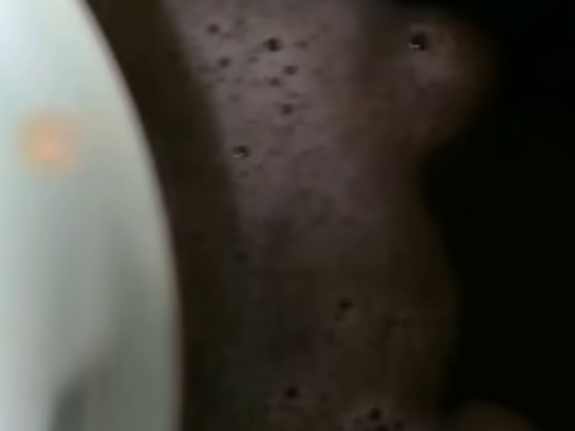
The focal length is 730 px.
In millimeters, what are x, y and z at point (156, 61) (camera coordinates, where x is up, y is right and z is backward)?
(23, -20, -111)

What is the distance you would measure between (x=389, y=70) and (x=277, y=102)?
0.017 m

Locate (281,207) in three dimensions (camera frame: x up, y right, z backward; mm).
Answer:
(1, -1, -111)

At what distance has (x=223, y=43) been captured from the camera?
0.112m

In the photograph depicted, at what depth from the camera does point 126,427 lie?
106 millimetres

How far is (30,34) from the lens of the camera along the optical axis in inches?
4.27

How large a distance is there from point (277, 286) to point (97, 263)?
2.7cm

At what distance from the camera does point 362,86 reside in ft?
0.372

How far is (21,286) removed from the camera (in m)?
0.106

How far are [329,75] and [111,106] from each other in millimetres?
33

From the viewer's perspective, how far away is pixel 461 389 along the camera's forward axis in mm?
111

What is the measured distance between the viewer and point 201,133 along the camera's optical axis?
110 mm

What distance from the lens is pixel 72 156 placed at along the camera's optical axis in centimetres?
10.8

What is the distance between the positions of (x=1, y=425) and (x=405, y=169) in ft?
0.237

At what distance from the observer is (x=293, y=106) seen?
11.2 cm

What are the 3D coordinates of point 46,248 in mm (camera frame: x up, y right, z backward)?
(-5, -37, -107)

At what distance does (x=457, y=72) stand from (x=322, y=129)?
0.85 inches
